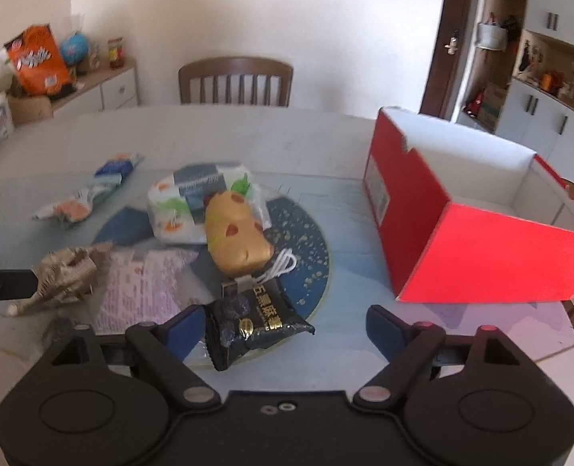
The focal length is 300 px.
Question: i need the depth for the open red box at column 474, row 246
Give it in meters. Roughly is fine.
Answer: 0.19

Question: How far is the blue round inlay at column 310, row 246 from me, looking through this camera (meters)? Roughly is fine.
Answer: 0.29

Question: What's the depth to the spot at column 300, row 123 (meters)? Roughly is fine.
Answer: 0.54

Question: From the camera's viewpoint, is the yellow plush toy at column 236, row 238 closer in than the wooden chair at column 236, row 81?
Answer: yep

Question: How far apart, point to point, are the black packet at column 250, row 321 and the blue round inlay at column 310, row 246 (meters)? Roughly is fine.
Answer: 0.12

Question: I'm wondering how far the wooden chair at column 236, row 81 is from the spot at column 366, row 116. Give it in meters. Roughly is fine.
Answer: 0.58

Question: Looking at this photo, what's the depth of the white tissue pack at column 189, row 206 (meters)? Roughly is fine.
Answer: 0.27

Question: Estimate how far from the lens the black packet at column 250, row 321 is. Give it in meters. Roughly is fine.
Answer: 0.19

